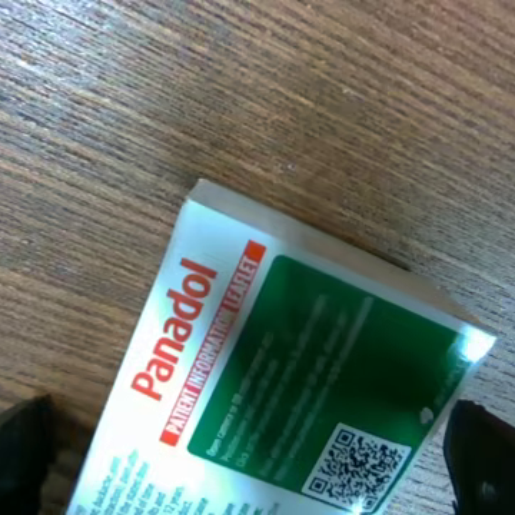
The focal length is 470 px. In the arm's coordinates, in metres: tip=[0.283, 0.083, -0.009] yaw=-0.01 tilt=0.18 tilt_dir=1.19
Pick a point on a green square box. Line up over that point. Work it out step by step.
Green square box: at (344, 362)
Spot straight below the gripper: (246, 422)
Error right in the image: about 0.014 m
Error up in the image: about 0.025 m
Image right, in the arm's axes = (cos(yaw), sin(yaw)) = (cos(-0.01), sin(-0.01)) = (1.000, -0.010)
Image up, in the arm's axes = (-sin(yaw), cos(yaw)) = (0.010, 1.000)
Move = error right * image right + error up * image up = 0.014 * (1.000, -0.010) + 0.025 * (0.010, 1.000) = (0.014, 0.025) m
Target = tip + move = (0.283, 0.083) + (0.014, 0.025) = (0.297, 0.108) m
Length of the move = sqrt(0.014^2 + 0.025^2) = 0.029 m
Lined up to begin with (within 0.02 m)? 0.029 >= 0.02, so no
